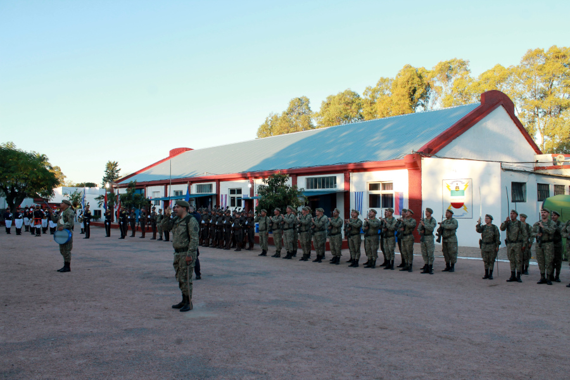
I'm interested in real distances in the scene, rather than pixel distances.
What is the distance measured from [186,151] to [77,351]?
3826 centimetres

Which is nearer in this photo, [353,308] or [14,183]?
[353,308]

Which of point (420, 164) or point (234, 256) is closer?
point (234, 256)

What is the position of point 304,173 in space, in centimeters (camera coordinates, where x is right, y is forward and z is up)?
(102, 2289, 89)

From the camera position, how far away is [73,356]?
491cm

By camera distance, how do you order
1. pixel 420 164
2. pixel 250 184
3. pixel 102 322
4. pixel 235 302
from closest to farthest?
pixel 102 322 < pixel 235 302 < pixel 420 164 < pixel 250 184

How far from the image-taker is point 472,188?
17062 mm

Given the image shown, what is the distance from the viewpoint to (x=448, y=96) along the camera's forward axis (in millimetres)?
37219

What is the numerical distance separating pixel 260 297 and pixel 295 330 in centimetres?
222

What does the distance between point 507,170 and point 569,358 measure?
13521mm

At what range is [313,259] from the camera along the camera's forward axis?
1448 centimetres

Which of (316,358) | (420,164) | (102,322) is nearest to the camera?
(316,358)

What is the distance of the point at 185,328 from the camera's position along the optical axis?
6055mm

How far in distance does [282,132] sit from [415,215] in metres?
36.5

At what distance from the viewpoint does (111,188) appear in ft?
131

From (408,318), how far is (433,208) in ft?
39.9

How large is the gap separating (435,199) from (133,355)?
15381 mm

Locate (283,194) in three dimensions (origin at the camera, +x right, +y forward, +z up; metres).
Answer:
(-0.07, 18.00, -0.17)

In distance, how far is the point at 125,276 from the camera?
34.4 feet

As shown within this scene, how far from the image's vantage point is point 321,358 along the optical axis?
4.93m

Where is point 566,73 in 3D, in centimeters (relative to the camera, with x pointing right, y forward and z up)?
(2094, 3228, 864)

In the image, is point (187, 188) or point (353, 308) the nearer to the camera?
point (353, 308)

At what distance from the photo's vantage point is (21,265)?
12.3 m
